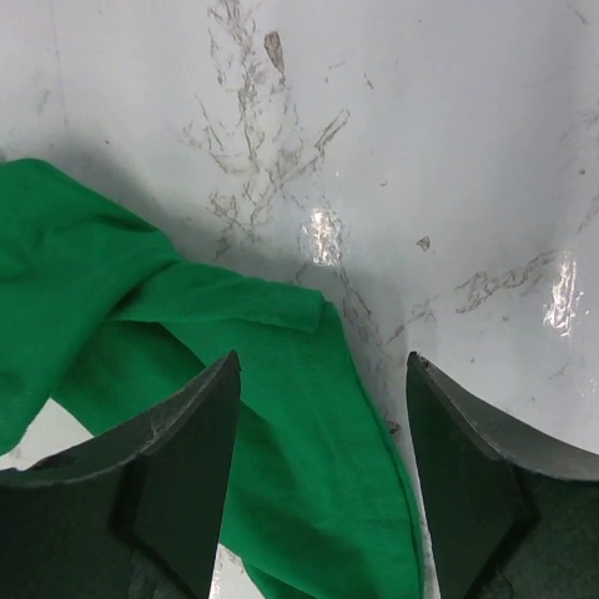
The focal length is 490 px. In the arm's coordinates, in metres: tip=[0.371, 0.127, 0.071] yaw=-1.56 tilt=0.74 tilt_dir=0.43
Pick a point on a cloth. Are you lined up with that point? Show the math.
Cloth: at (65, 300)
Spot straight below the gripper: (371, 324)
Gap right in the picture ≈ -0.116 m
Gap up in the picture ≈ 0.011 m
Picture right, in the arm's axes = (cos(yaw), sin(yaw)) = (cos(-1.56), sin(-1.56)) = (0.011, -1.000)
Picture up, in the arm's axes = (-sin(yaw), cos(yaw)) = (1.000, 0.011)
Move = gap right × picture right + gap up × picture up = -0.116 × (0.011, -1.000) + 0.011 × (1.000, 0.011) = (0.010, 0.116) m
New position = tip + move = (0.371, 0.127) + (0.010, 0.116) = (0.381, 0.243) m
Length of the move = √(0.010² + 0.116²) = 0.116 m
Lined up (within 0.02 m)? 0.116 ≥ 0.02, so no
